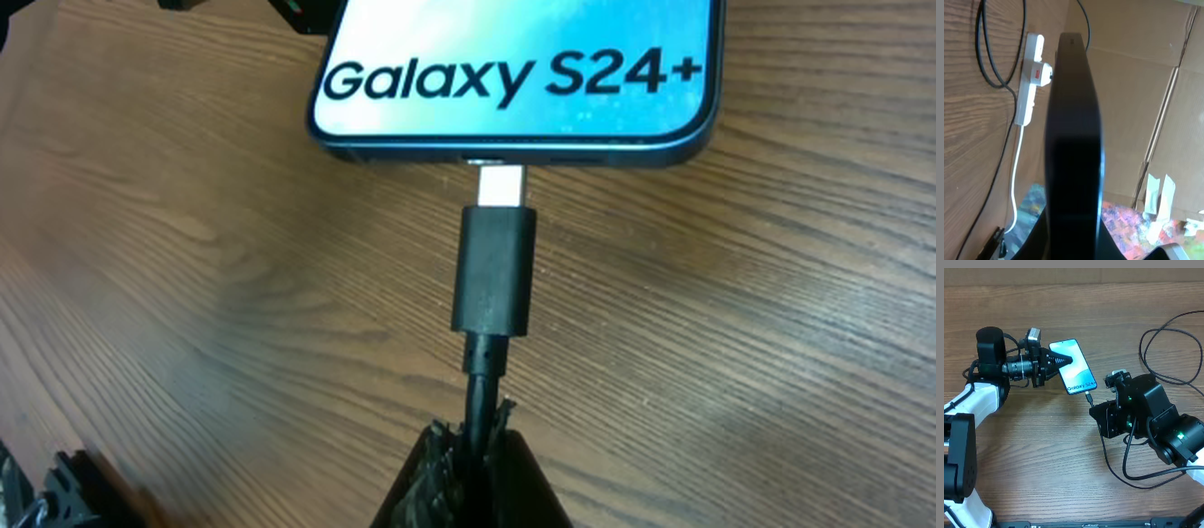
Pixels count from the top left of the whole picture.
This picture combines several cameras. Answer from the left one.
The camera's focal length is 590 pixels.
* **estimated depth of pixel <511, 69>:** 10cm
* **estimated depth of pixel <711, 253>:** 26cm
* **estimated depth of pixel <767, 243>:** 24cm
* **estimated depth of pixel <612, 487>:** 26cm
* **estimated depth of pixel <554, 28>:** 10cm
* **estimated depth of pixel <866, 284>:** 22cm
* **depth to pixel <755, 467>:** 23cm
